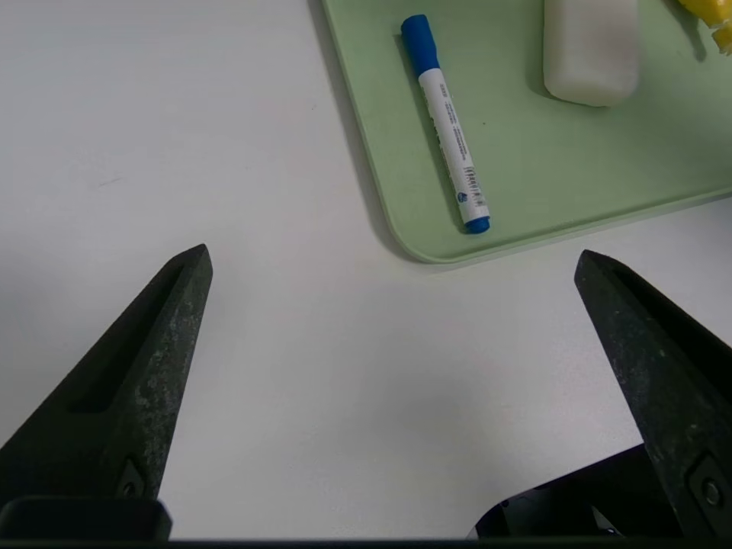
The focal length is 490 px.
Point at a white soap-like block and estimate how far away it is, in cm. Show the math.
Pixel: (589, 51)
Endpoints: (543, 53), (640, 53)
Span in pixels = 640 - 543 = 97 px
Real span ~ 6.6 cm
Distance from the camera = focal length * real span / span in pixels = 490 * 6.6 / 97 = 33.3 cm
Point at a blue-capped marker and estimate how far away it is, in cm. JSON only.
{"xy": [447, 126], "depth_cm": 30.4}
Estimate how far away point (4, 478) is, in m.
0.064
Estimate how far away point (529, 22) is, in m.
0.349
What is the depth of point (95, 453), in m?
0.068
